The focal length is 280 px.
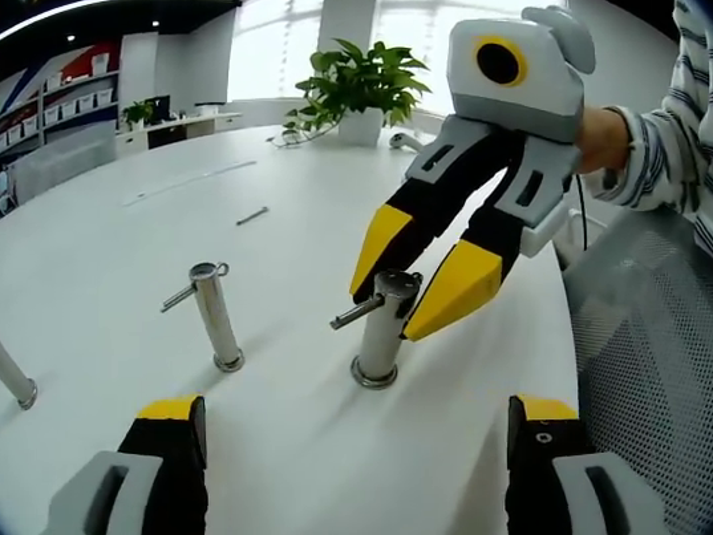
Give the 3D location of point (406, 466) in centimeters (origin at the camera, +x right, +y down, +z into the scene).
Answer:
(2.4, 9.3, 10.6)

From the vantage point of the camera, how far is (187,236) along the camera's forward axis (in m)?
0.26

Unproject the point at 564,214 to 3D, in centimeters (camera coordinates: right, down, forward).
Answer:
(9.8, -2.6, 10.4)

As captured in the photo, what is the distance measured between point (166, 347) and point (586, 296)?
387mm

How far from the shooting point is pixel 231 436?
0.11m

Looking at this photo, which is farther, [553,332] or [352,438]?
[553,332]

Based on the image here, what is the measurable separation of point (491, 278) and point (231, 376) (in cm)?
13.9

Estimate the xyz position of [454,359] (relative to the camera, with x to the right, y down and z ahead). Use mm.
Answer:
(64, 59, 167)

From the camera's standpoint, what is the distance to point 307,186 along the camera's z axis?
0.42 metres

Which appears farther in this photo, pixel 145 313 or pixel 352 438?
pixel 145 313

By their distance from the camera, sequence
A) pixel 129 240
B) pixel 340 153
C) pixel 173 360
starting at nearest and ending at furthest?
pixel 173 360 → pixel 129 240 → pixel 340 153

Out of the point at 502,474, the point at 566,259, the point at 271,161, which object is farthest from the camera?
the point at 566,259

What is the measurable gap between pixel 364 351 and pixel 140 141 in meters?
2.94

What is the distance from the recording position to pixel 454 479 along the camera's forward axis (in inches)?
3.93

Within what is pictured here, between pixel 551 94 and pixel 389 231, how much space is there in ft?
0.35

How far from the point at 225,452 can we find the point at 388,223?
135 mm

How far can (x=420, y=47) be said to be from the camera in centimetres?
190.8

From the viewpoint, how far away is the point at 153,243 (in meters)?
0.24

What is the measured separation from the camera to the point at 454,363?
6.46 inches

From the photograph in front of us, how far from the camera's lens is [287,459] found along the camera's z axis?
103 millimetres

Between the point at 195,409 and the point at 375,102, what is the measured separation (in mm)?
837

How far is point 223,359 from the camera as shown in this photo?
135 millimetres
